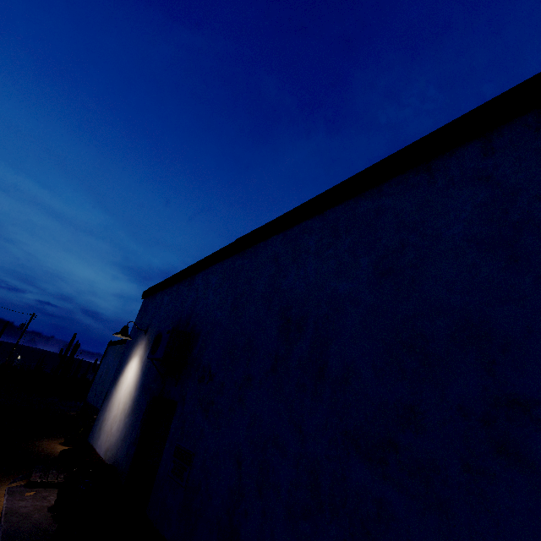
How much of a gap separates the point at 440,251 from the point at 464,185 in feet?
2.04

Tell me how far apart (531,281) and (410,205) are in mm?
1177

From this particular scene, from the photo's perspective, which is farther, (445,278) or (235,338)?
(235,338)

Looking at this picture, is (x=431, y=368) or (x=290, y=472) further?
(x=290, y=472)

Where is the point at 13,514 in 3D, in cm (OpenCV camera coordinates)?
(-443, 421, 467)

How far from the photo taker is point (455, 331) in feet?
6.20

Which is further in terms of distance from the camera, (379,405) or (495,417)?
(379,405)

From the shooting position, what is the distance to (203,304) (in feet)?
17.2

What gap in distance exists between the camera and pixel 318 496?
6.95 ft

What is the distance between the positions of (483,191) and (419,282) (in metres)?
0.87

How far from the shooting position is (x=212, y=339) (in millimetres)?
4402

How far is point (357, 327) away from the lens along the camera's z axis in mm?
2480

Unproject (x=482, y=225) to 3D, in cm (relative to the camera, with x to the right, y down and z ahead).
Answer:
(160, -34, 205)

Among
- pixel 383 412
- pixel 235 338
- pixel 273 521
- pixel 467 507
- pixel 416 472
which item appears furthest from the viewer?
pixel 235 338

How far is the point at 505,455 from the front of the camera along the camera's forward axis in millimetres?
1470

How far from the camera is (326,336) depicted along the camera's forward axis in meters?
2.71

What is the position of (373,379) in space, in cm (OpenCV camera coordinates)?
(83, 88, 218)

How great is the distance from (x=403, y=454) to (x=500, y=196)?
1989 millimetres

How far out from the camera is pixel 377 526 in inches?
69.4

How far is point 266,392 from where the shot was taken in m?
3.00

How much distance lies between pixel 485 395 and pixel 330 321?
1325mm

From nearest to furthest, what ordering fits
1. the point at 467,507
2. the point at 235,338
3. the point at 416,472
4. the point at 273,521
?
the point at 467,507 < the point at 416,472 < the point at 273,521 < the point at 235,338

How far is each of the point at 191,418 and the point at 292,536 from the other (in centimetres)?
220
